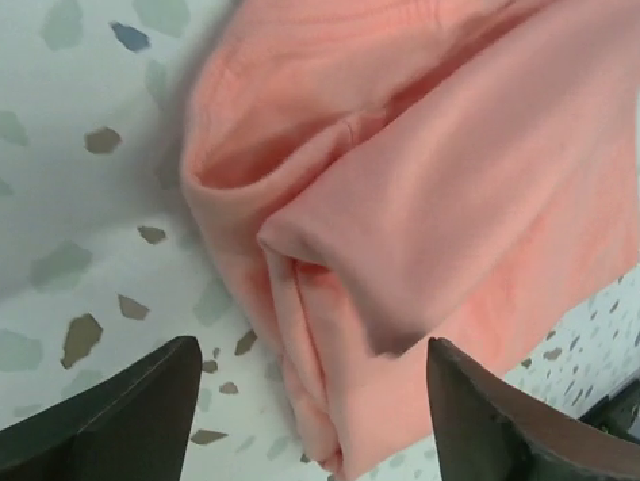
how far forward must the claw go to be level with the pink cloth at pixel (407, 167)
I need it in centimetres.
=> 6.1 centimeters or so.
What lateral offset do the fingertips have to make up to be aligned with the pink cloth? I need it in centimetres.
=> Maybe 3.1 centimeters right.
